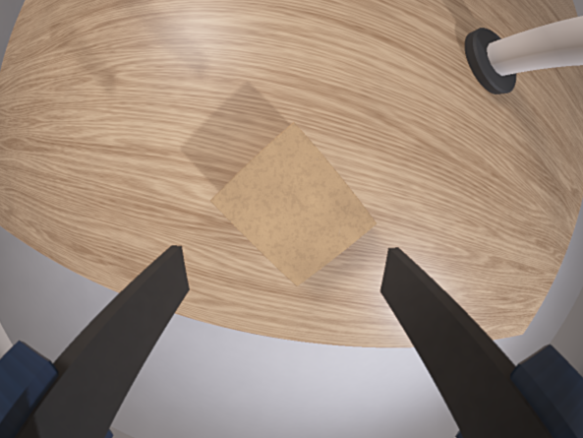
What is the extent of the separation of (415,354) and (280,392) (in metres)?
0.933

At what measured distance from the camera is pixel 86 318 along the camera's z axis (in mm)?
1090

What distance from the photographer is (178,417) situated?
1474 millimetres

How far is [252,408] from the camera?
1.348 meters

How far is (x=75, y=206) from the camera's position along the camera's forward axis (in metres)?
0.219

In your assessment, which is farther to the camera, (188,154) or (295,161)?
(188,154)

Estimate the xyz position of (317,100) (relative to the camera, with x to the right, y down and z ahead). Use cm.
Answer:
(2.4, -11.0, 19.8)

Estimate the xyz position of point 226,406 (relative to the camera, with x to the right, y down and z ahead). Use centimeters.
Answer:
(-49.8, 144.1, 134.0)

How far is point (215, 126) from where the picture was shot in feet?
0.664

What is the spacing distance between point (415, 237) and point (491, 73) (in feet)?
0.748

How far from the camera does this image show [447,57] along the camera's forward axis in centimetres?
17.8

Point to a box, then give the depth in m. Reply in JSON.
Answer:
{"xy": [294, 206], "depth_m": 0.182}

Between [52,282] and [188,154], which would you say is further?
[52,282]

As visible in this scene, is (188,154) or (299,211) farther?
(188,154)

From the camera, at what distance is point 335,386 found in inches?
49.52

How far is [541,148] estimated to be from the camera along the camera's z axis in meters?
0.205

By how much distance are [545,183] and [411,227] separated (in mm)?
306

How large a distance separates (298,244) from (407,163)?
0.463 ft
